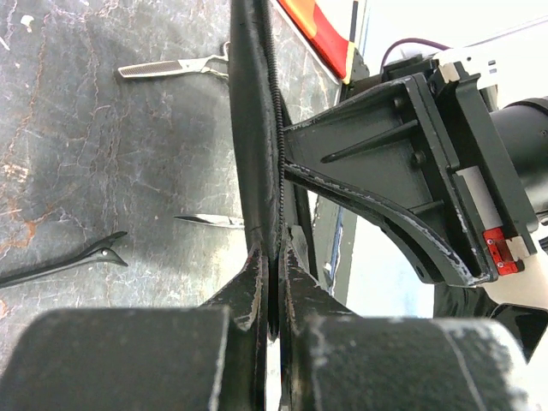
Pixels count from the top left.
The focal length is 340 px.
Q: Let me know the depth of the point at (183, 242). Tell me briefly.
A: Relative to the camera, the point at (183, 242) sits at a depth of 29.6 cm.
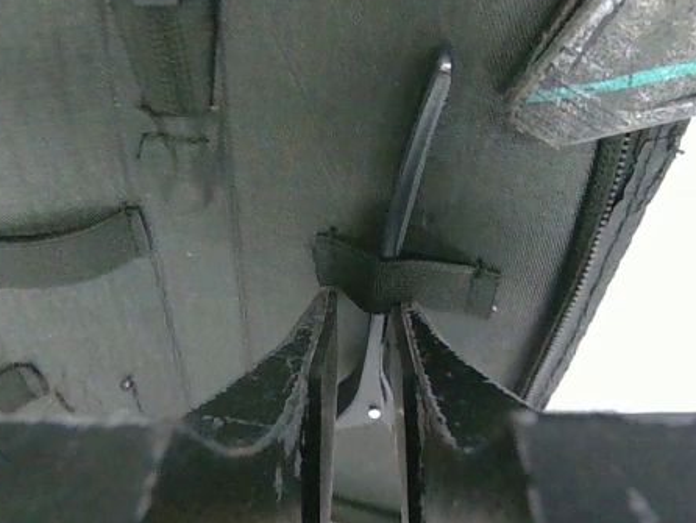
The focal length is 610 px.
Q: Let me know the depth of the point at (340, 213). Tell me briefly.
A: Relative to the camera, the point at (340, 213) sits at a depth of 14.5 cm.
